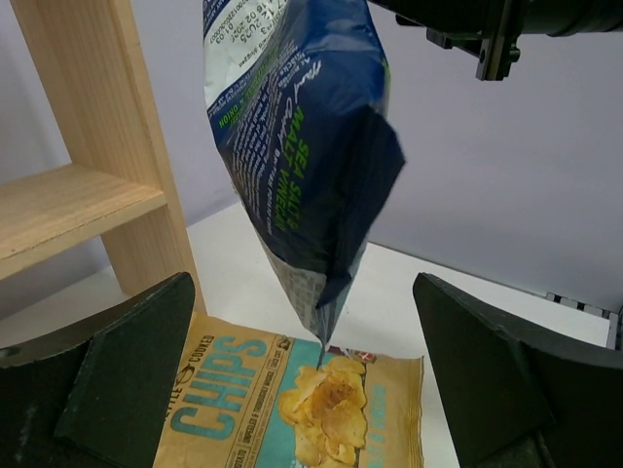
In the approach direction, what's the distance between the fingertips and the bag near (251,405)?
About 1.9 centimetres.

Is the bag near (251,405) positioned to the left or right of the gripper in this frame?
Left.

